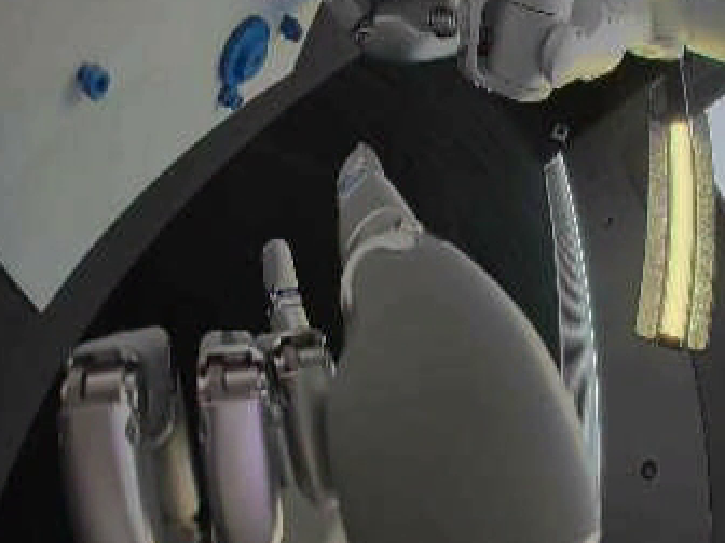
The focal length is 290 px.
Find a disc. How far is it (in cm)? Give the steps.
Location: (242, 57)
Endpoints: (230, 83), (262, 19)
Apparent size = √((262 - 230)² + (83 - 19)²) = 72 px
Physical size ≈ 5.8 cm
Depth = focal length · physical size / apparent size = 290 · 5.8 / 72 = 23.4 cm
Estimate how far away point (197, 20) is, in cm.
15.5
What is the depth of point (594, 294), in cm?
141.6
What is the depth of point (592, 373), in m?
1.244
